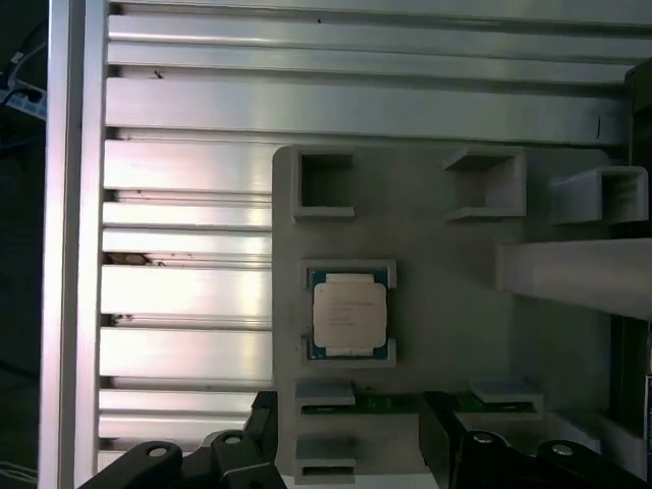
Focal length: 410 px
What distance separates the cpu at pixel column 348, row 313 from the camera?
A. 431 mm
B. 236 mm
B

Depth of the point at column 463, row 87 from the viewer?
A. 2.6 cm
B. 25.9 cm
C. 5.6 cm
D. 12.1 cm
B

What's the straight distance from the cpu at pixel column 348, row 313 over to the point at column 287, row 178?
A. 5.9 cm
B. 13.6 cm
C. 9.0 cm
C

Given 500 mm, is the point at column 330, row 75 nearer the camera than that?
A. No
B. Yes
B

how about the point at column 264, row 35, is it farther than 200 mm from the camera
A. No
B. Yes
B

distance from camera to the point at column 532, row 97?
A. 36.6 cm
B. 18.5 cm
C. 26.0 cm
C

